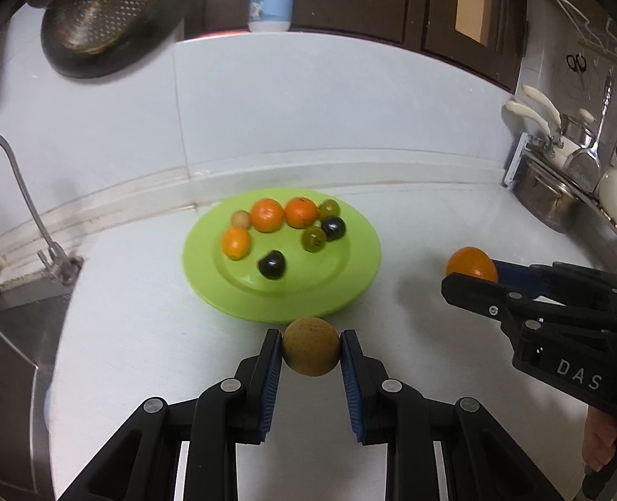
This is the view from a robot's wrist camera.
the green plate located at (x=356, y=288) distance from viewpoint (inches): 9
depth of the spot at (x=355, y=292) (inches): 9
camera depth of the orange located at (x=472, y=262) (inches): 5
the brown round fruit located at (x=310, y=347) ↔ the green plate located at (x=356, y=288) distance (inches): 6
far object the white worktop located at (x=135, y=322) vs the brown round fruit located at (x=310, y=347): white worktop
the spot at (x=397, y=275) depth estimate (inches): 11
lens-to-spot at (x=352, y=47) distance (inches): 11
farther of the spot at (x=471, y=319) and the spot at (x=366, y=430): spot at (x=471, y=319)
